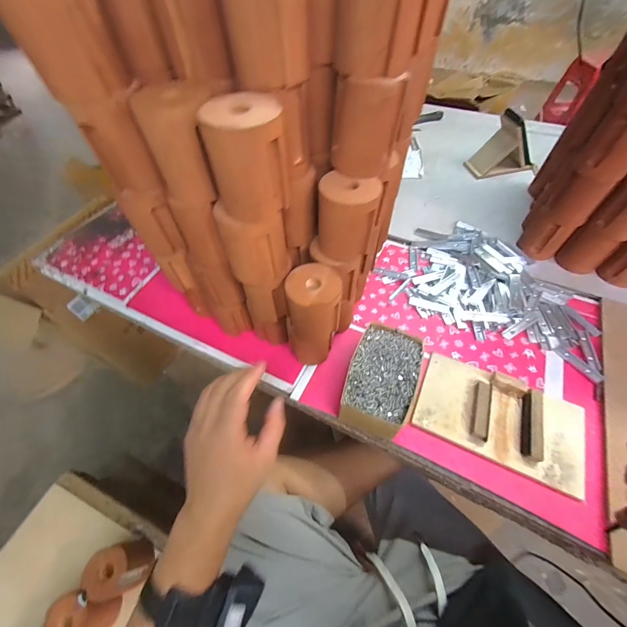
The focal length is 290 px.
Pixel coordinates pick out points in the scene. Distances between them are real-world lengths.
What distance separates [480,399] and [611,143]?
455 millimetres

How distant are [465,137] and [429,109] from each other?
0.161m

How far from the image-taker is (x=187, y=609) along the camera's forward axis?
0.856ft

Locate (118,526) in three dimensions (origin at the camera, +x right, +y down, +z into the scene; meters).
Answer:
(-0.420, 0.459, 0.636)

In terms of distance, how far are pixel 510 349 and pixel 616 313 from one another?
252 mm

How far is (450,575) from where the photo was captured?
1.405 ft

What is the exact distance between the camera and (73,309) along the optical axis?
846 mm

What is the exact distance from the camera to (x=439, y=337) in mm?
576

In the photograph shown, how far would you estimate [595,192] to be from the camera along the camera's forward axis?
519 millimetres

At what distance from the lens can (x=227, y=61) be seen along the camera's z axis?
11.93 inches

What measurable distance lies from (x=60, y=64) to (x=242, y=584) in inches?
20.02

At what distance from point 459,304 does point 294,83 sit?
485mm

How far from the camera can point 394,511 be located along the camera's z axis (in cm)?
53.7

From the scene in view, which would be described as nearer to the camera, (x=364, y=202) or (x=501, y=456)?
(x=364, y=202)

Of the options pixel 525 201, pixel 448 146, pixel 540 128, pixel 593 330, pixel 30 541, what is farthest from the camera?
pixel 540 128

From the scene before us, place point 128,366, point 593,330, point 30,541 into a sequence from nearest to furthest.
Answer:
point 593,330
point 30,541
point 128,366

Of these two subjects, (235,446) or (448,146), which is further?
(448,146)

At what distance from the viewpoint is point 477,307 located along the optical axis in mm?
592

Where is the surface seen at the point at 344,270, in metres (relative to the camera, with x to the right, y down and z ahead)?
(0.046, -0.065, 0.443)

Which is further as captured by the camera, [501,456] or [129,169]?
[501,456]

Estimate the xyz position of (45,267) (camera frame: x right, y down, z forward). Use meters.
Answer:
(-0.614, -0.106, 0.674)

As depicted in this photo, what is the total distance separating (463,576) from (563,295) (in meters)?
0.545

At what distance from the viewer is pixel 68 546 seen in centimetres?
61.0
